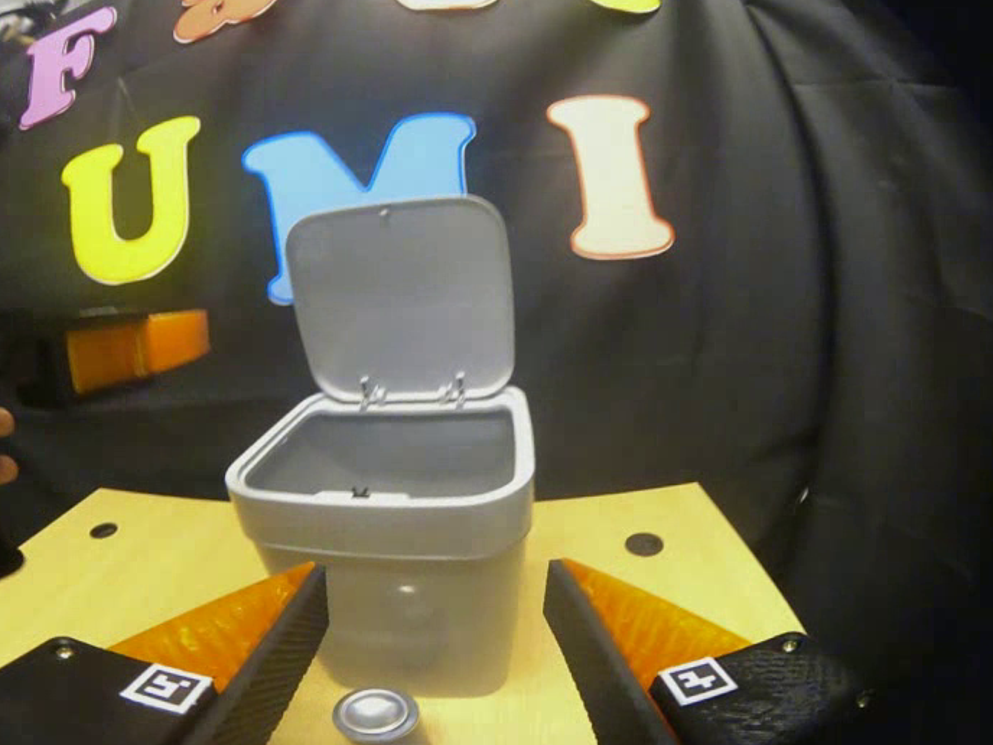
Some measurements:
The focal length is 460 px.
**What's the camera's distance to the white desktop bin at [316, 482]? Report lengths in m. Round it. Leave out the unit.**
0.44

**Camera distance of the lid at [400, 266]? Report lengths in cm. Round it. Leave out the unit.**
39

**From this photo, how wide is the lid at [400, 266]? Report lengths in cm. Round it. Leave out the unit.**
20

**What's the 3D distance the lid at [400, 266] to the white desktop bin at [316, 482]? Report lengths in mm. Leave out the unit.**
251

